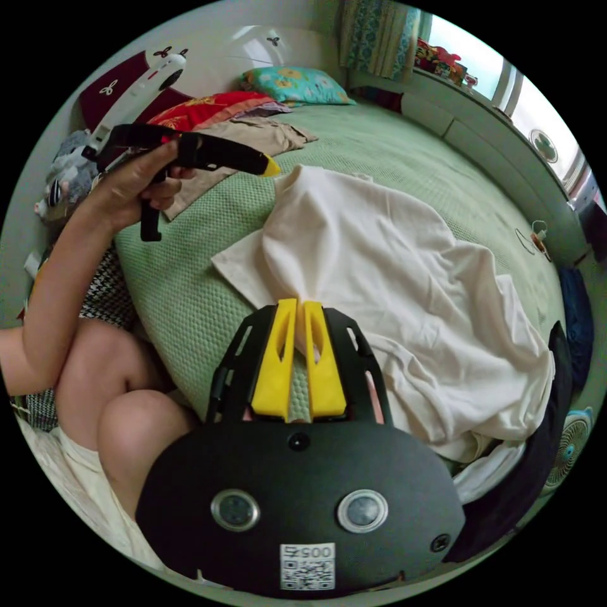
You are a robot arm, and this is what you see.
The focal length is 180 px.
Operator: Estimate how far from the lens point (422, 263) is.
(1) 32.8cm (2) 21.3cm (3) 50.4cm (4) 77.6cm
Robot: 2
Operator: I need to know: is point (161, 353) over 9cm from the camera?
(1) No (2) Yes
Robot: 2
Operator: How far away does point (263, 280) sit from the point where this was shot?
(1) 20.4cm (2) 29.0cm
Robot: 1
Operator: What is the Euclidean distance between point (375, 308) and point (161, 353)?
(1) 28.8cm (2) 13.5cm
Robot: 1
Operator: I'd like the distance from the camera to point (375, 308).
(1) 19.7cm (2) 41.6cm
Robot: 1
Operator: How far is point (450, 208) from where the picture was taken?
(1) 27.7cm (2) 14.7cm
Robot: 1
